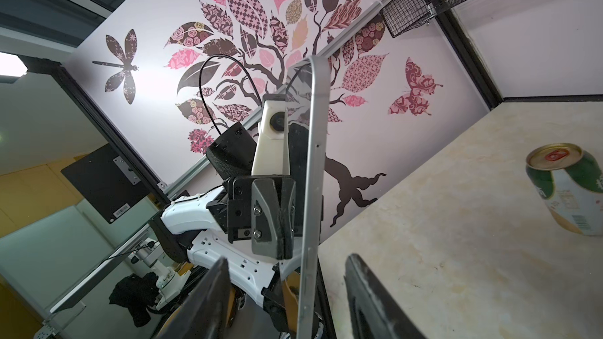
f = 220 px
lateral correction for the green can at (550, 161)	right
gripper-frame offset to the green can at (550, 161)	36.2 cm right, 7.3 cm down, 20.7 cm forward
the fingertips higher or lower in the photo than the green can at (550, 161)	lower
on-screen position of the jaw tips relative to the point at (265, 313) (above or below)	above
